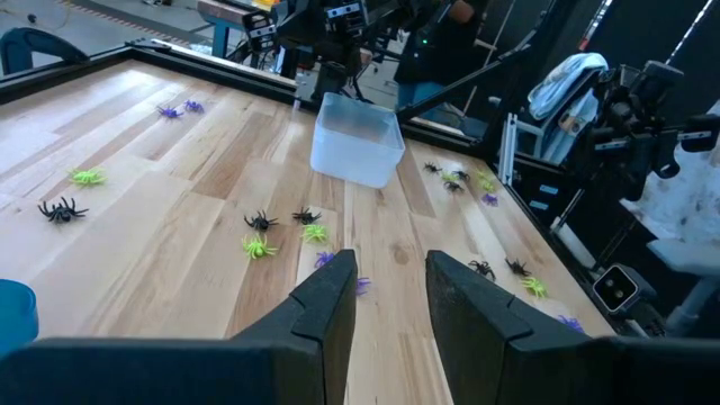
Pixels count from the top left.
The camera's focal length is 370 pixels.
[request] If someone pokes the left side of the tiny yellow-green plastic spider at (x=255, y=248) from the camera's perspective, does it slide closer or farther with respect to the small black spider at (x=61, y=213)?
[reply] Farther.
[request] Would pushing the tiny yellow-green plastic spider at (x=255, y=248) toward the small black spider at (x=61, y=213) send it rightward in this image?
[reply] No.
